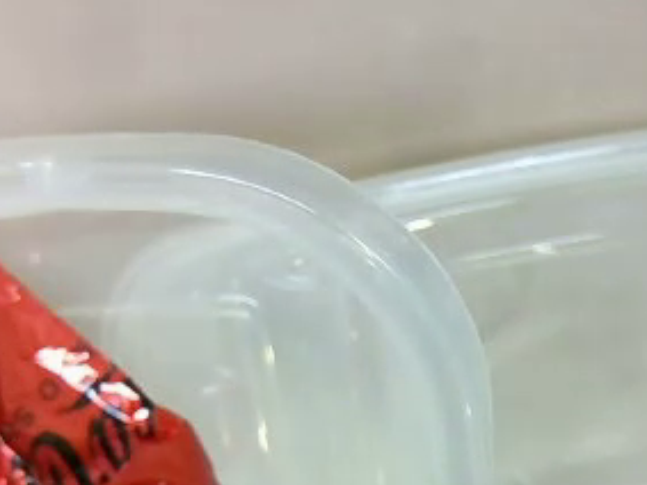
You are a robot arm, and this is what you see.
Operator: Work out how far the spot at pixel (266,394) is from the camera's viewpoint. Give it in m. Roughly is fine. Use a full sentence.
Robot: The camera sees the spot at pixel (266,394) at a depth of 0.31 meters.
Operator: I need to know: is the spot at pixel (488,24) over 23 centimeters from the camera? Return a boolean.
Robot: True
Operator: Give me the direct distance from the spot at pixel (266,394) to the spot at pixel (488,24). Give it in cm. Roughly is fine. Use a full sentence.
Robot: Measured point to point, the spot at pixel (266,394) and the spot at pixel (488,24) are 16 centimeters apart.
